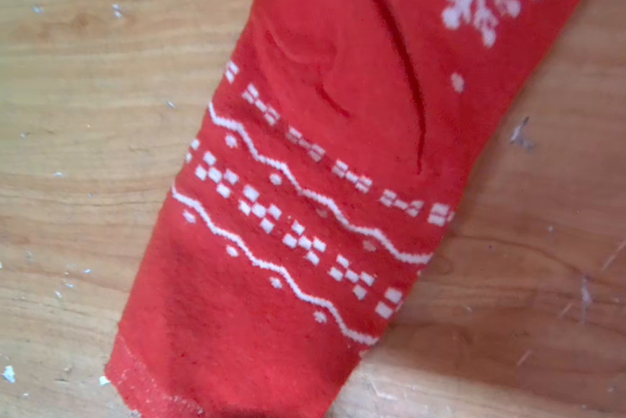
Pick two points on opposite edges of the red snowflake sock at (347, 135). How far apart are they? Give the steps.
Actual size ≈ 7.9 cm
Endpoints: (228, 63), (458, 202)
Size in the image = sqrt((458 - 228)^2 + (202 - 63)^2) = 269 px
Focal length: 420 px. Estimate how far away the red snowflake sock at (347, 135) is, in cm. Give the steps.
Depth = focal length * actual size / size in the image = 420 * 7.9 / 269 = 12.3 cm
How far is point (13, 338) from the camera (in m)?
0.18
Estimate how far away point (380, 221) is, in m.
0.12
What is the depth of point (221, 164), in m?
0.13
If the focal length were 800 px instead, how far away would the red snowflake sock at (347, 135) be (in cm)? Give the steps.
Depth = focal length * actual size / size in the image = 800 * 7.9 / 269 = 23.5 cm
